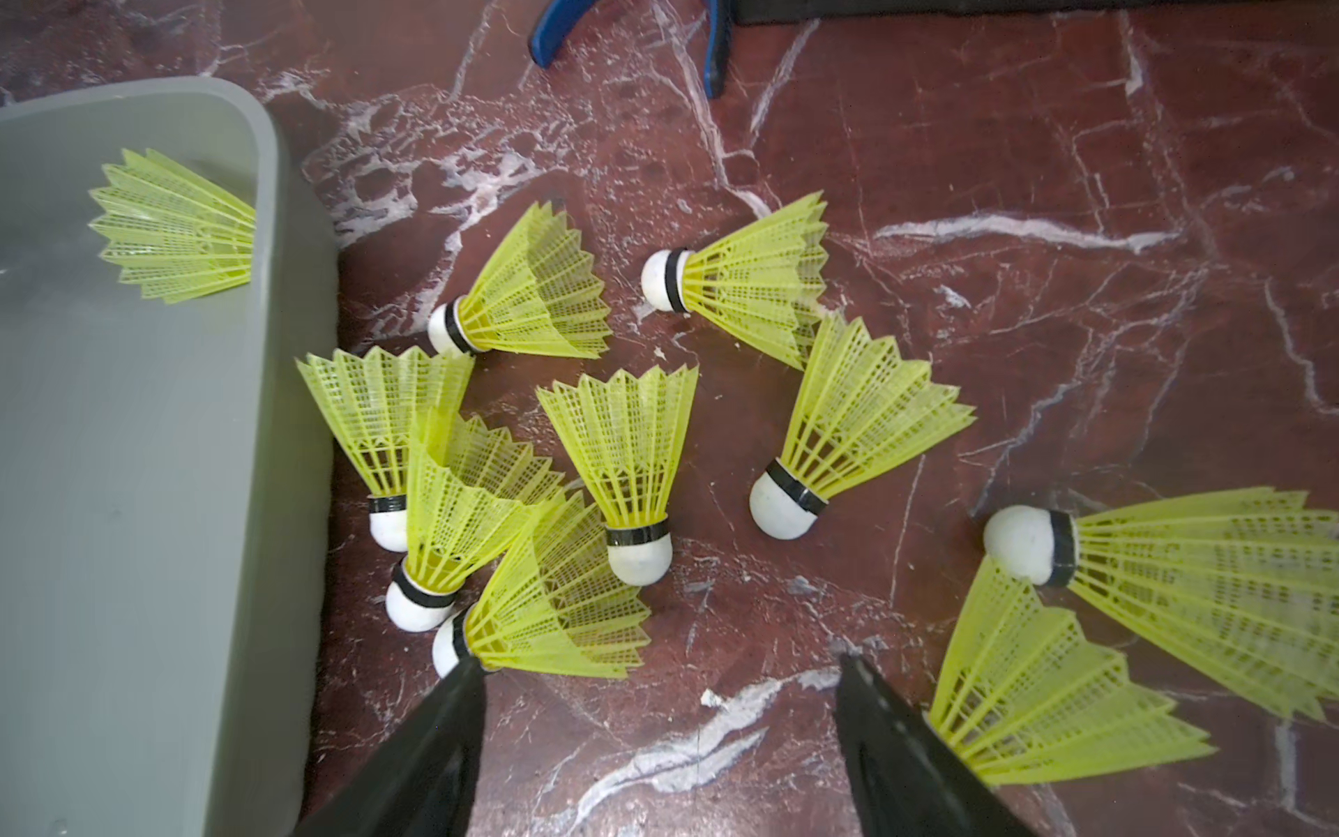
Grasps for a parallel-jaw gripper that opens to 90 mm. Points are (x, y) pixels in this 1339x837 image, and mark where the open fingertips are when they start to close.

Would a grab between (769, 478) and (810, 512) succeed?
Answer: No

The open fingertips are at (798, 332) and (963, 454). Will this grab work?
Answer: Yes

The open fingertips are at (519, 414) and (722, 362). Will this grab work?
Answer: Yes

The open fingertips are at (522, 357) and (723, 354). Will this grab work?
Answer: No

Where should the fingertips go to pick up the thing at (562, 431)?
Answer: [[508, 401], [702, 487]]

